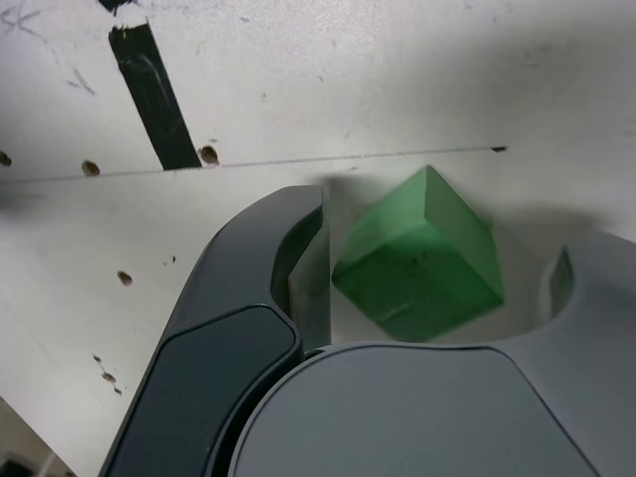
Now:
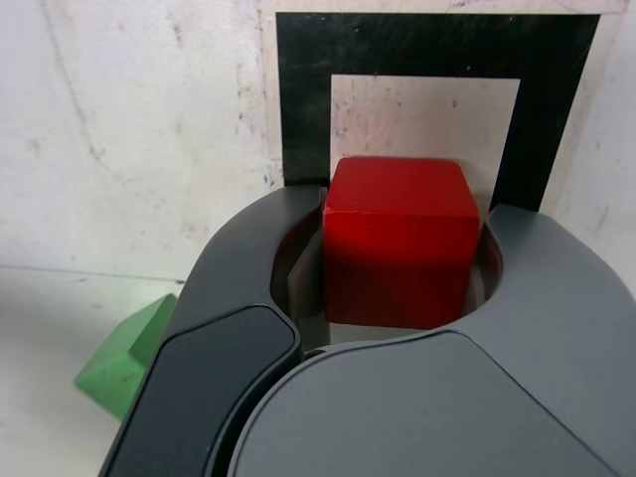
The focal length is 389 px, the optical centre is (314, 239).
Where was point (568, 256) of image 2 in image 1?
moved
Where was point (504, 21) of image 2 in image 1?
out of view
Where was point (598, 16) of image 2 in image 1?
out of view
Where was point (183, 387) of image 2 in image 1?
on the gripper
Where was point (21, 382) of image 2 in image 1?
hidden
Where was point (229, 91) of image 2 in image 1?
out of view
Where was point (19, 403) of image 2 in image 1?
hidden
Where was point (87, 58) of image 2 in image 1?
out of view
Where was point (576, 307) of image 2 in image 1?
out of view
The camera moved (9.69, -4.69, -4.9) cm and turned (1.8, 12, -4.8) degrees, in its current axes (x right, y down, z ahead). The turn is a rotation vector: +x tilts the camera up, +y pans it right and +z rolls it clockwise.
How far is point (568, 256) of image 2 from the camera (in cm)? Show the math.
In image 1: it moved, so can't triangulate
Depth ~ 8.1 cm
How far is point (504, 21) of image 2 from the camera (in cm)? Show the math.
In image 1: out of view, so can't triangulate
Depth ~ 11.3 cm
